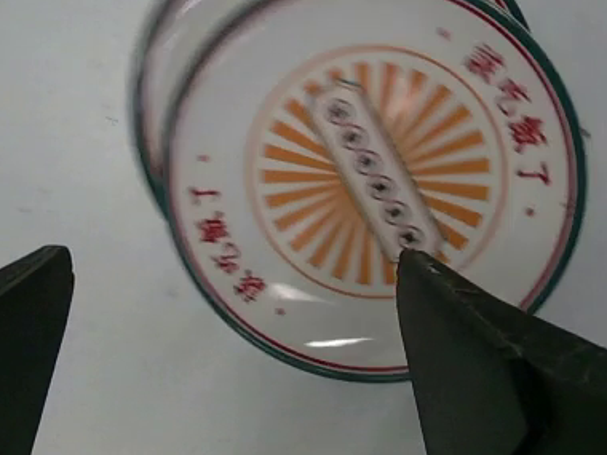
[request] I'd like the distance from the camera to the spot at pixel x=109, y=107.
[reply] The photo places the spot at pixel x=109, y=107 at a depth of 31.1 cm.
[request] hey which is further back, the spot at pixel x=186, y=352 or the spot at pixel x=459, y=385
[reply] Seen from the camera, of the spot at pixel x=186, y=352 and the spot at pixel x=459, y=385 the further one is the spot at pixel x=186, y=352.
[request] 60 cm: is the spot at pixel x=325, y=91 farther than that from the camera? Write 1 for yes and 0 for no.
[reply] 0
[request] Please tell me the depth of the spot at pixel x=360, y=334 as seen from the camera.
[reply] The distance from the camera to the spot at pixel x=360, y=334 is 31.4 cm.
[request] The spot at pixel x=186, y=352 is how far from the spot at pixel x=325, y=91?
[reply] As the crow flies, the spot at pixel x=325, y=91 to the spot at pixel x=186, y=352 is 14.8 cm.
